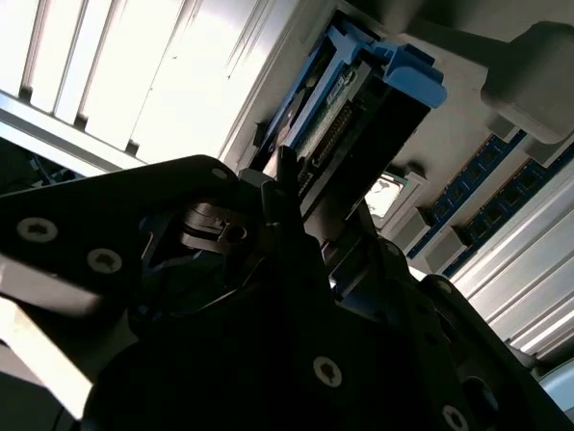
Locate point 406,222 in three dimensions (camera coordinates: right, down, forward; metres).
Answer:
(0.094, 0.005, 0.301)

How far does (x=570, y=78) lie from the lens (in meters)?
0.114

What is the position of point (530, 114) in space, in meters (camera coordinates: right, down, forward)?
(0.078, -0.032, 0.121)

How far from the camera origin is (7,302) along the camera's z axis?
0.064 m

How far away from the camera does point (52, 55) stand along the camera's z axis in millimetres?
251

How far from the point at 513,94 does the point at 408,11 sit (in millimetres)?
140

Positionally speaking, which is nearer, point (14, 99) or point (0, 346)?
point (0, 346)

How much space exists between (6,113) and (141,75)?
0.356 feet

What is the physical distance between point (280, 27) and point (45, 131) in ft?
0.622

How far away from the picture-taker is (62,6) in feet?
0.773

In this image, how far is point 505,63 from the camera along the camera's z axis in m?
0.124

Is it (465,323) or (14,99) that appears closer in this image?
(465,323)

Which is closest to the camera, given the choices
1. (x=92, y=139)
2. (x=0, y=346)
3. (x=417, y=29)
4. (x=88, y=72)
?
(x=0, y=346)

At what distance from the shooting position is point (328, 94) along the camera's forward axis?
158mm

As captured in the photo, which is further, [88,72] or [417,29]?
[88,72]

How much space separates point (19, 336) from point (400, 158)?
256 millimetres

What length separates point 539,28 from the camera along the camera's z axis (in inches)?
4.63

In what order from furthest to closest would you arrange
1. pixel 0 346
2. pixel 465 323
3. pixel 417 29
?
pixel 417 29 > pixel 465 323 > pixel 0 346

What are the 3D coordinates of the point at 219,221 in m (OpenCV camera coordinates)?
(-0.020, 0.002, 0.114)

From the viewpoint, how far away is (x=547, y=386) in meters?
0.371

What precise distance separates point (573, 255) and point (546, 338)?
10.5cm

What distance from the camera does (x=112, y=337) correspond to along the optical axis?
67mm

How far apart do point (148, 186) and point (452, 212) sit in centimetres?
23.4
